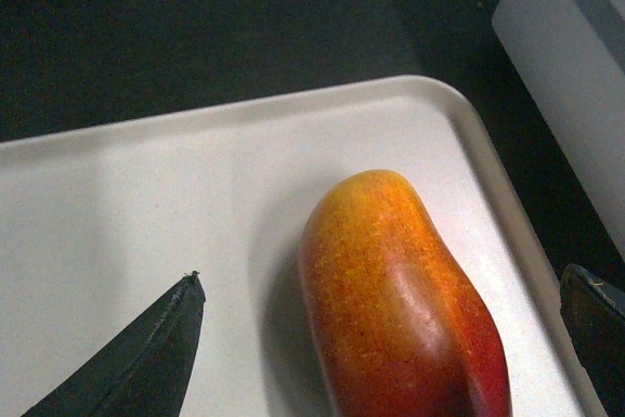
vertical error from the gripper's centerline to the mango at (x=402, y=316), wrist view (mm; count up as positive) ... -23
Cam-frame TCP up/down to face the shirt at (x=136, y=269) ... Not in this picture.
